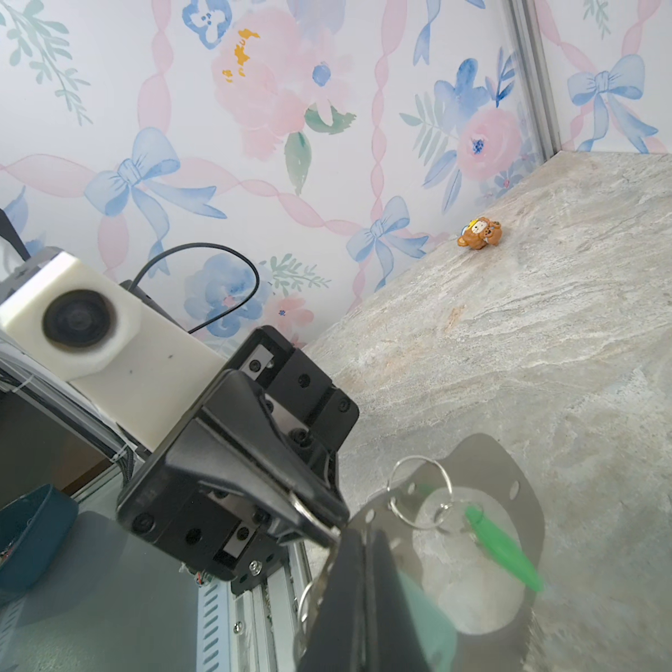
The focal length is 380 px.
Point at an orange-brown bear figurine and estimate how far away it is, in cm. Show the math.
Location: (483, 232)
Opposite edges: (458, 238), (500, 228)
Apparent span = √((500 − 458)² + (238 − 228)²) = 43 px
Real span ≈ 7.0 cm
Distance from the camera = focal length × real span / apparent span = 380 × 7.0 / 43 = 61.9 cm
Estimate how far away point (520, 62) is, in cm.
70.9
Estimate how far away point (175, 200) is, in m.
0.601
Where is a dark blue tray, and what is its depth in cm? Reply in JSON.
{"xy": [35, 521], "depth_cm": 61.6}
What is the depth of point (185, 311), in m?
0.671
